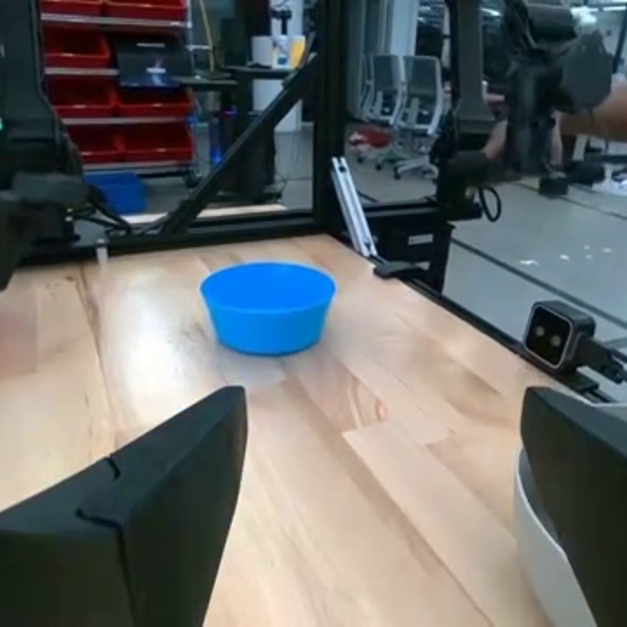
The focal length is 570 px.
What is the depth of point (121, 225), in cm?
71.5
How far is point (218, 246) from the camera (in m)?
0.75
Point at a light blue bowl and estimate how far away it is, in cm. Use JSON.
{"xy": [269, 321], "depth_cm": 46.7}
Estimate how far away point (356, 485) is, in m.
0.34
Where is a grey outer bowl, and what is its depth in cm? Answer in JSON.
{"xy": [551, 577], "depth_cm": 24.2}
